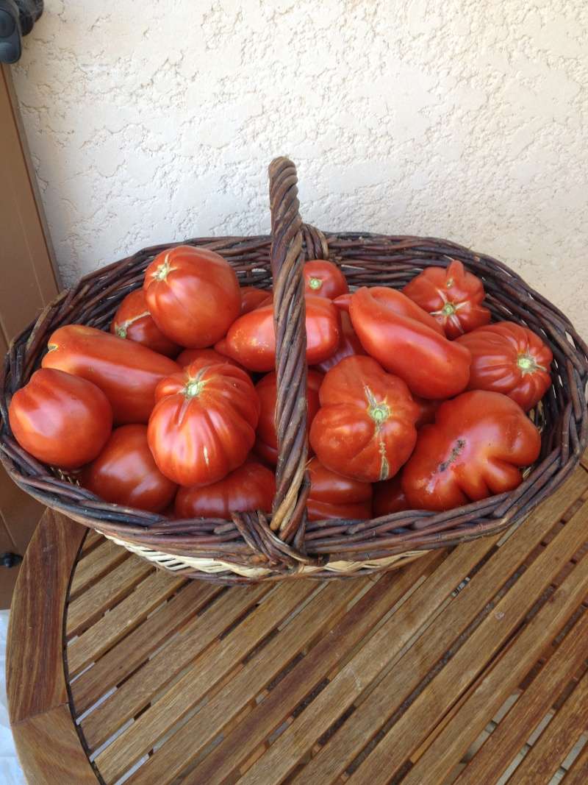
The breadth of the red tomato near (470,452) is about 11 cm.
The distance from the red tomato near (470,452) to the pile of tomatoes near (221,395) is 20 cm.
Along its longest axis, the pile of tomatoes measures 44 cm.
